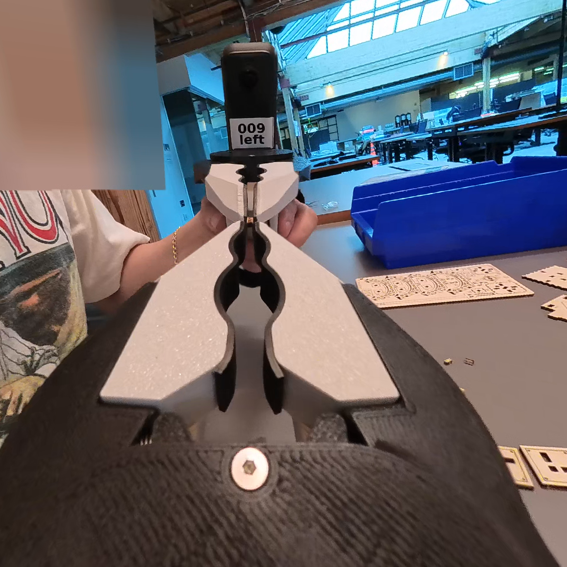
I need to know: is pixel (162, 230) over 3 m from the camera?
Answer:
Yes.
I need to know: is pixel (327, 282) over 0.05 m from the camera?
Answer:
Yes.
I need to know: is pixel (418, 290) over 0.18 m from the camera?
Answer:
Yes.
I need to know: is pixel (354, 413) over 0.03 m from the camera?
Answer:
Yes.
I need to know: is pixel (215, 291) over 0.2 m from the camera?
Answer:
No.
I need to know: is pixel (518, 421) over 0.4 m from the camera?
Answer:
No.
